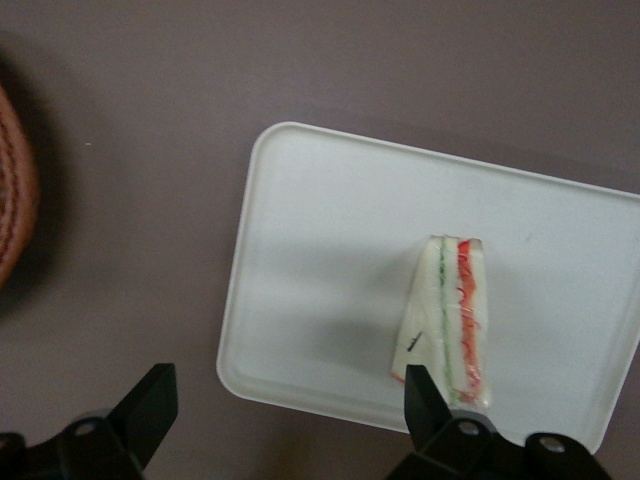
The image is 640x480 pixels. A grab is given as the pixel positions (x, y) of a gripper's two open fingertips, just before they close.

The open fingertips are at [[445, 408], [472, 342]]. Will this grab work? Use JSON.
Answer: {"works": false, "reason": "finger_hits_object"}

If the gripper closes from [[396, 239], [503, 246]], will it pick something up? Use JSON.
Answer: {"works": false, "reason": "slips"}

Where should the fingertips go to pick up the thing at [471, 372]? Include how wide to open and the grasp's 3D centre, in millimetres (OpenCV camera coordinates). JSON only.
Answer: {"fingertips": [[395, 315], [505, 331]], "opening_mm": 87, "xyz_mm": [101, 62, 305]}

